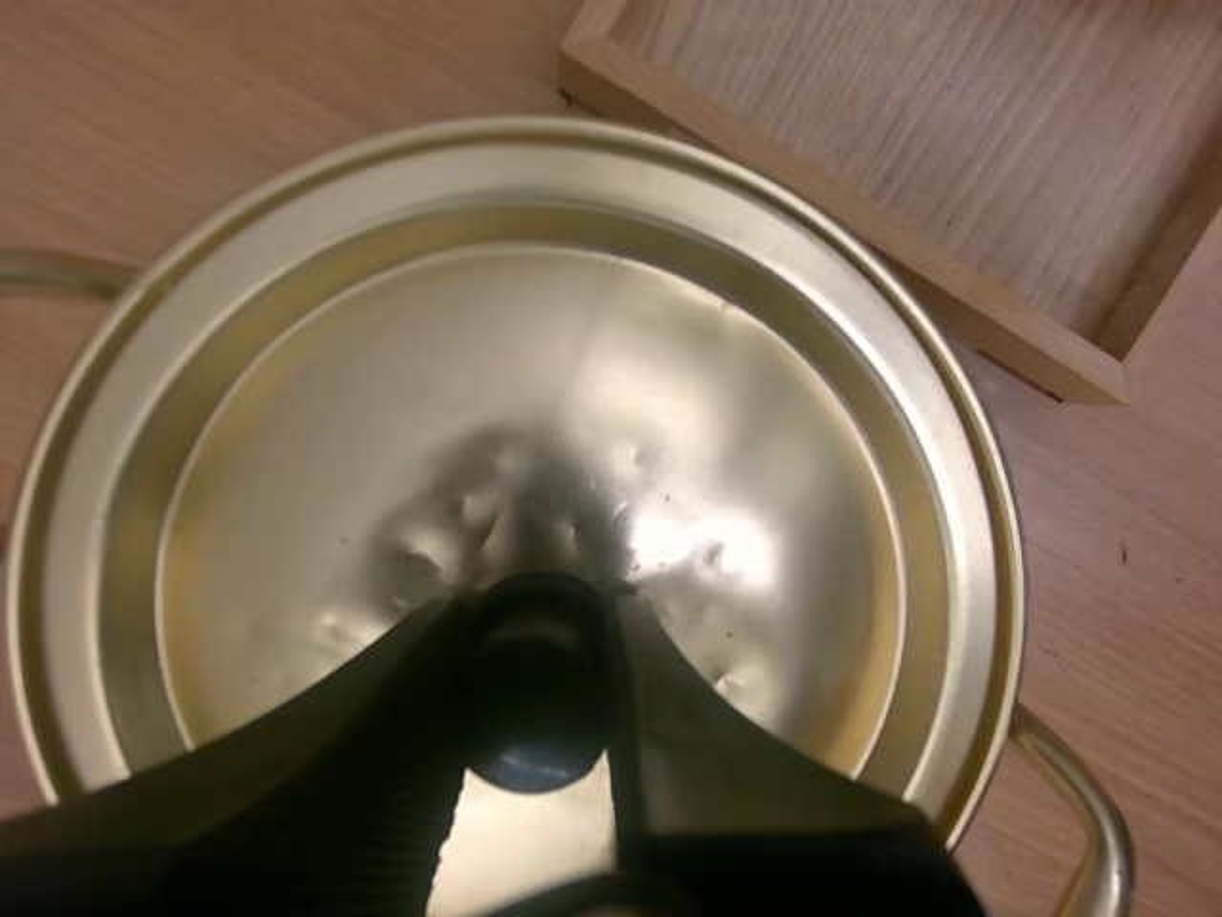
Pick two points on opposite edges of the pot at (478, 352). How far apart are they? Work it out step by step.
Physical span ≈ 16.2 cm
Edges: (43, 430), (1019, 538)
Span in pixels = √((1019 - 43)² + (538 - 430)²) = 982 px
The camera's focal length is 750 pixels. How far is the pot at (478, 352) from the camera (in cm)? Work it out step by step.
Distance from the camera = focal length × physical span / span in pixels = 750 × 16.2 / 982 = 12.4 cm
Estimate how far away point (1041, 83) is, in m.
0.185
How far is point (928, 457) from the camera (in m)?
0.129
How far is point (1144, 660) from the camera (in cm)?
21.6
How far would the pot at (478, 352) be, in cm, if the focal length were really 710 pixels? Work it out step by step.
Distance from the camera = focal length × physical span / span in pixels = 710 × 16.2 / 982 = 11.7 cm
